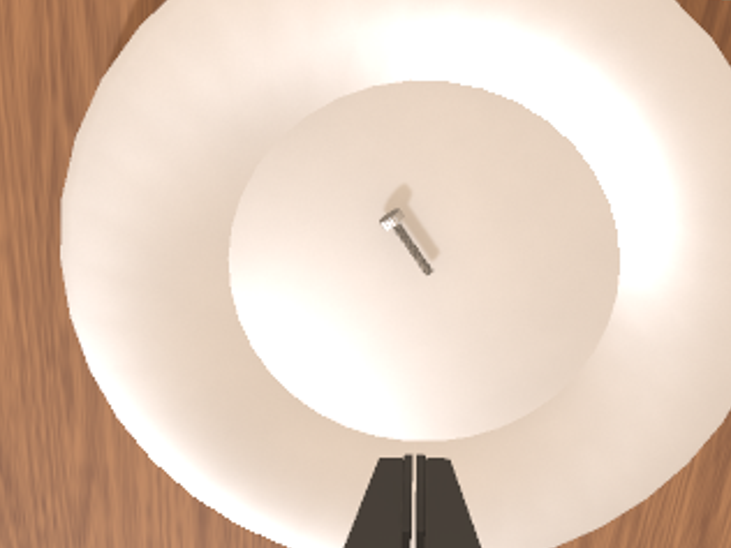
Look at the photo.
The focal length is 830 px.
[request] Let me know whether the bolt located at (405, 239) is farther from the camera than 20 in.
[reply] No
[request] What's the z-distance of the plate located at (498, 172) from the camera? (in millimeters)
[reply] About 239 mm.
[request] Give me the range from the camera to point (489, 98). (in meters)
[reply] It's about 0.231 m away.
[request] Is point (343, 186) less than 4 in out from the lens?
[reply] No
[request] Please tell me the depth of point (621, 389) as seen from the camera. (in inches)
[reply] Roughly 10.2 in.
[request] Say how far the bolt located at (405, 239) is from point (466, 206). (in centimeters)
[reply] It's about 2.0 cm.
